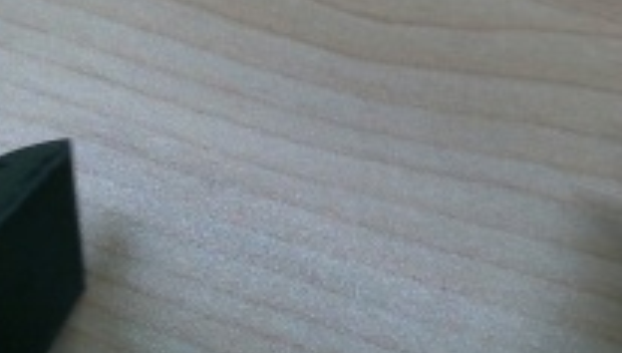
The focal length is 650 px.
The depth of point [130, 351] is 10 centimetres.
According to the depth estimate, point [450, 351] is 10 centimetres from the camera.
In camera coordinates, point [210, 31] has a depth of 12 centimetres.
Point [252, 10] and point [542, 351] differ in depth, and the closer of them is point [542, 351].
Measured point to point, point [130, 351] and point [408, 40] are 7 centimetres apart.
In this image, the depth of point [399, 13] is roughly 12 centimetres.
